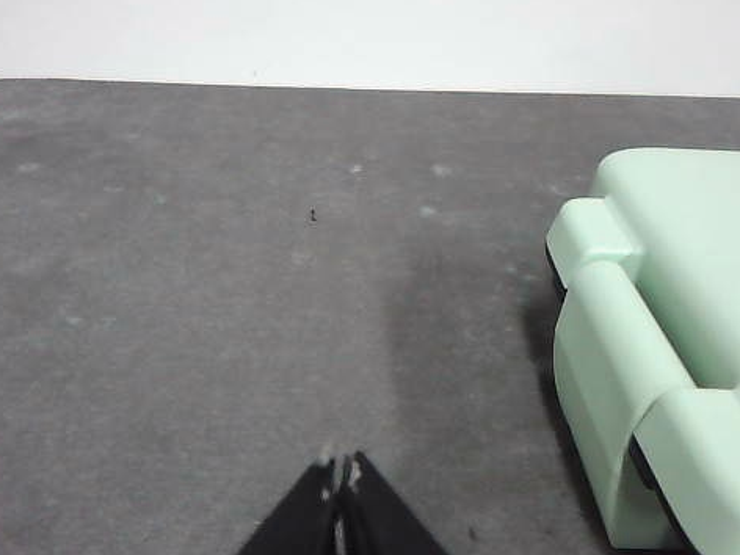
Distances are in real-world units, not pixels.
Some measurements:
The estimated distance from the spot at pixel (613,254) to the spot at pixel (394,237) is 18.4 cm.
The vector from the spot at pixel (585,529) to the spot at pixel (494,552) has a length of 3.6 cm.
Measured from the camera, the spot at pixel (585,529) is 25.6 cm away.
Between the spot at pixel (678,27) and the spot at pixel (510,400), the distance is 50.7 cm.
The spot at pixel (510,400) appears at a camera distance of 31.4 cm.
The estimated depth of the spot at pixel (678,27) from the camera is 67.5 cm.
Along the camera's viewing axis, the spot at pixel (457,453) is 28.5 cm out.
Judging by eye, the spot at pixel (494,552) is 24.5 cm from the camera.
